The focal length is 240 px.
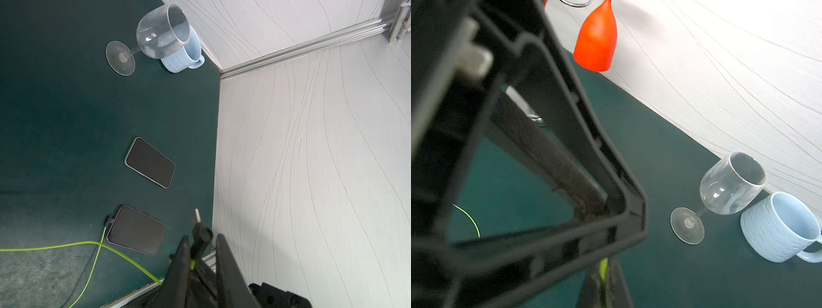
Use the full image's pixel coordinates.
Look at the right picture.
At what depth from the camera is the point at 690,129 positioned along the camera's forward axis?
659 millimetres

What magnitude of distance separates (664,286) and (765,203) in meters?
0.250

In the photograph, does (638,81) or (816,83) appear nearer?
(816,83)

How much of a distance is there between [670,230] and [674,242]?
2.2cm

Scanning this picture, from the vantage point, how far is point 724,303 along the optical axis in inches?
16.92

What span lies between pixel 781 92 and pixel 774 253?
289 millimetres

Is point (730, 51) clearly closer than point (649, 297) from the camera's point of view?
No

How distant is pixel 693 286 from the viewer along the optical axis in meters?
0.429

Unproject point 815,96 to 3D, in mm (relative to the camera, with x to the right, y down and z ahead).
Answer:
(369, -102, 472)

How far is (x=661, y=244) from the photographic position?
45.9cm

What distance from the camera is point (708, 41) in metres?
0.515

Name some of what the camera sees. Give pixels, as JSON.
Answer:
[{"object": "yellow-green cord", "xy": [604, 269]}]

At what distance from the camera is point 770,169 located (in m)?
0.600

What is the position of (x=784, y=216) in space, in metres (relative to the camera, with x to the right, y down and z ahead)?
(0.328, 0.113, 0.507)

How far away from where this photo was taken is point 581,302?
7.7 centimetres

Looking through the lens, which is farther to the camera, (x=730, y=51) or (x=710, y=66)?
(x=710, y=66)

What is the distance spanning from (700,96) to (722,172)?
0.273 meters

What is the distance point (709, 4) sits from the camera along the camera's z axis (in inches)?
18.69
